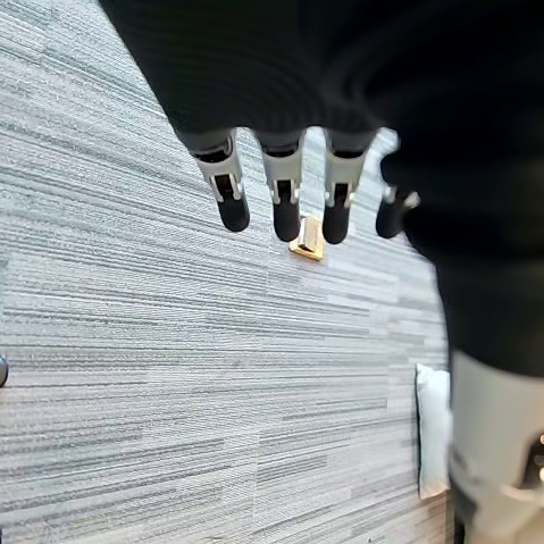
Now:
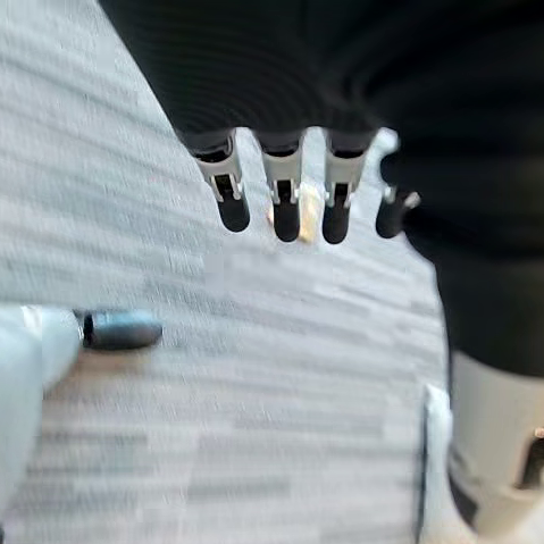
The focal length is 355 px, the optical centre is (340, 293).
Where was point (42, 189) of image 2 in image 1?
[120, 251]
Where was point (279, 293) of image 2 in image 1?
[304, 307]
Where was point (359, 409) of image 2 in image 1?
[369, 391]
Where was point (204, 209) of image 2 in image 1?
[242, 247]
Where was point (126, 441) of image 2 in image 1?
[209, 446]
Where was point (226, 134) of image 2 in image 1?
on the gripper
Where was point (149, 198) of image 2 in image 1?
[200, 245]
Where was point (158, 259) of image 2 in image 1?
[213, 295]
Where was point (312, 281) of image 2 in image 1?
[326, 293]
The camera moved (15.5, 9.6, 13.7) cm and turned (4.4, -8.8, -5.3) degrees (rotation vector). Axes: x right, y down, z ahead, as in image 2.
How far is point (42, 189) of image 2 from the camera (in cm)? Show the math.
In image 1: (120, 251)
Lens distortion: small
Without the rotation = (120, 251) rotated by (-4.4, 8.8, 5.3) degrees = (194, 265)
Parallax in x = 194 − 42 = 152 px
Pixels from centre = 194 − 340 = -146 px
Depth = (focal length × move right − pixels from centre × move ahead) / parallax = (355 × 15.5 − (-146) × 13.7) / 152 = (5502.5 − (-2000.2)) / 152 = 7502.7 / 152 = 49.4 cm
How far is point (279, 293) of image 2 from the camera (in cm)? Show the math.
In image 1: (304, 307)
Lens distortion: small
Without the rotation = (304, 307) rotated by (-4.4, 8.8, 5.3) degrees = (356, 333)
Parallax in x = 356 − 279 = 77 px
Pixels from centre = 356 − 340 = 16 px
Depth = (focal length × move right − pixels from centre × move ahead) / parallax = (355 × 15.5 − 16 × 13.7) / 77 = (5502.5 − 219.2) / 77 = 5283.3 / 77 = 68.6 cm
